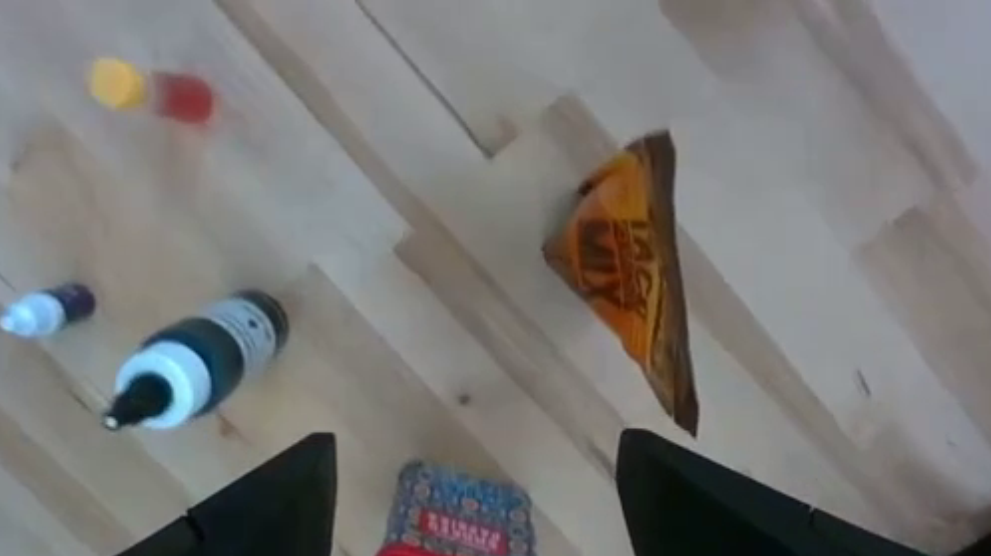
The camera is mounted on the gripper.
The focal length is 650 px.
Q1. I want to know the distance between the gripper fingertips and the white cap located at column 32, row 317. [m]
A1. The gap is 0.24 metres.

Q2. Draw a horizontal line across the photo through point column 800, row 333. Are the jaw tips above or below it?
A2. The jaw tips appear below point column 800, row 333 in the photo.

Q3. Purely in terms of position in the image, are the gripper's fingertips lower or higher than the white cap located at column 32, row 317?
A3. The gripper's fingertips are lower in the image.

